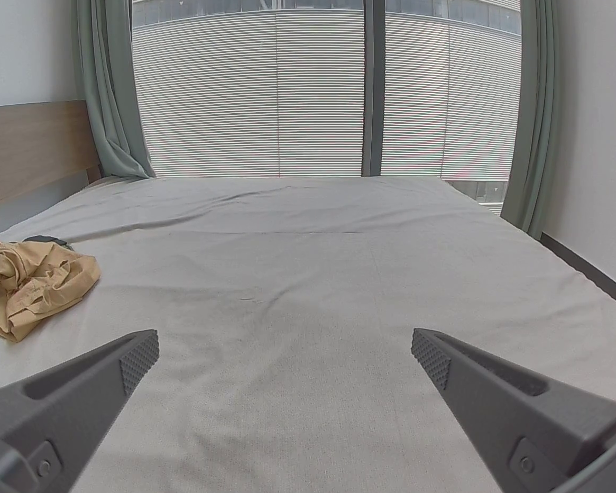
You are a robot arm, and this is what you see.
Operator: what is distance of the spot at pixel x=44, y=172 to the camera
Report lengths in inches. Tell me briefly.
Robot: Measured from the camera, the spot at pixel x=44, y=172 is 36.0 inches away.
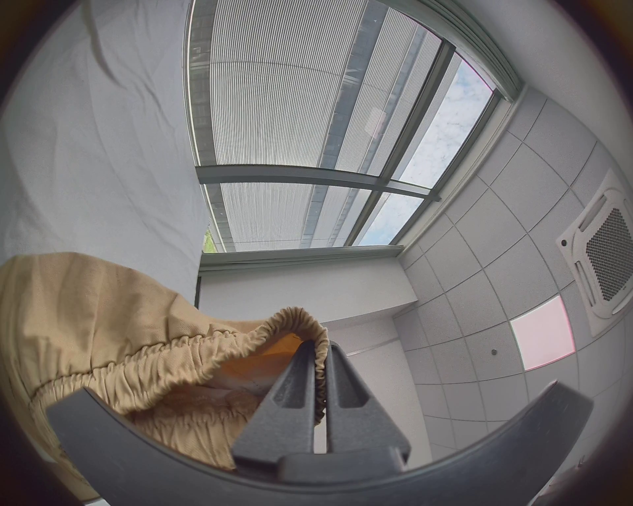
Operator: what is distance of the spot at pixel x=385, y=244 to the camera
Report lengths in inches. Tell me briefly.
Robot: Measured from the camera, the spot at pixel x=385, y=244 is 102.1 inches away.
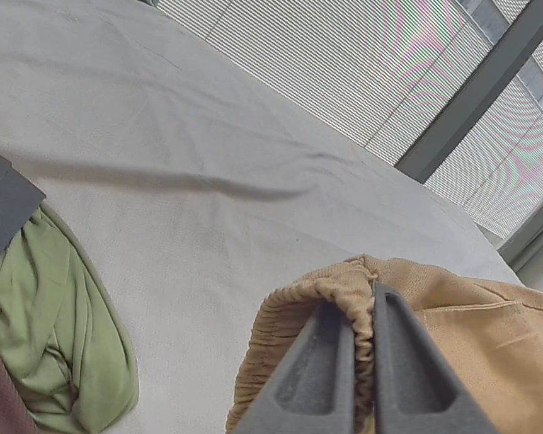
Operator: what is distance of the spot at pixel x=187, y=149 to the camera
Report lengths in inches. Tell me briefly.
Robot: Measured from the camera, the spot at pixel x=187, y=149 is 18.9 inches away.
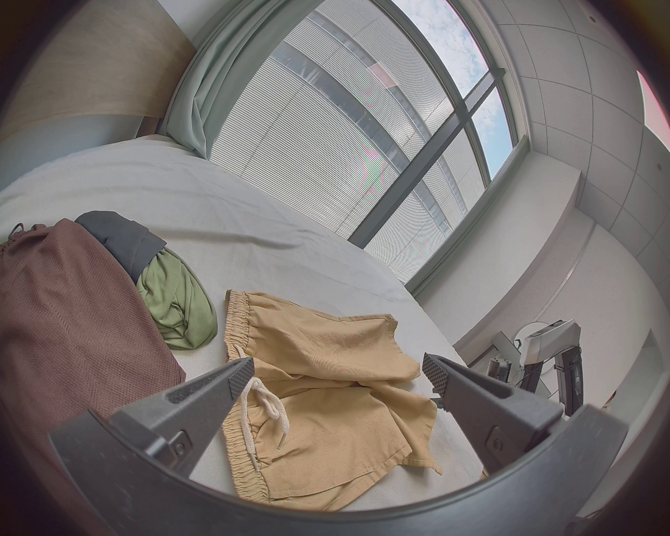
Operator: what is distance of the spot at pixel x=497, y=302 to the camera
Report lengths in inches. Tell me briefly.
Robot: Measured from the camera, the spot at pixel x=497, y=302 is 56.3 inches away.
